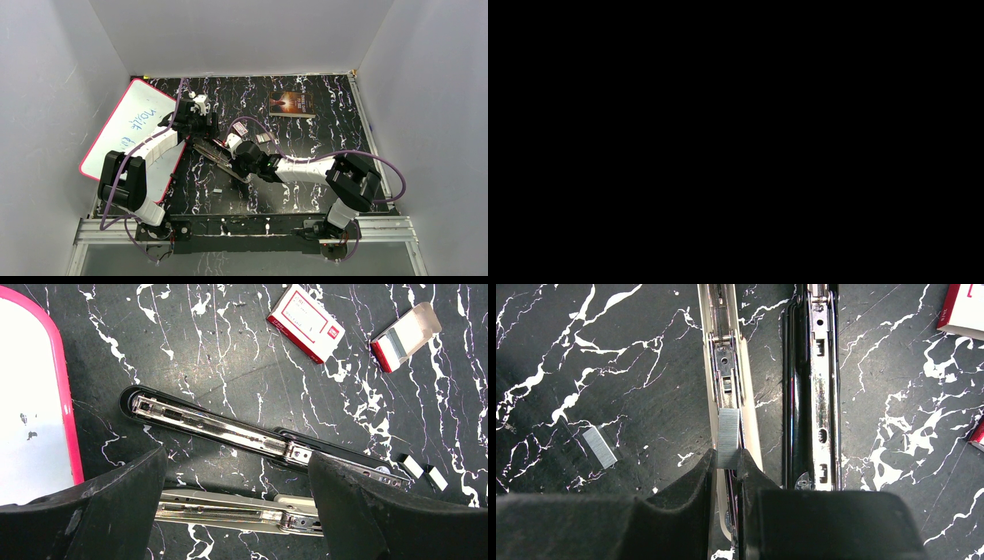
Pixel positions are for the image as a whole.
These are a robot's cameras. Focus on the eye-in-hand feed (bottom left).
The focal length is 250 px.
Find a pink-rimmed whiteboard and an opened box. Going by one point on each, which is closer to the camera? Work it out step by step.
Pink-rimmed whiteboard: pixel (29, 410), depth ≈ 13.5 cm
Opened box: pixel (405, 336), depth ≈ 26.4 cm
Comparison: 13.5 < 26.4
Closer: pink-rimmed whiteboard
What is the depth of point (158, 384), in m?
0.21
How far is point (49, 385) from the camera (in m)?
0.14
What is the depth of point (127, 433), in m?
0.21
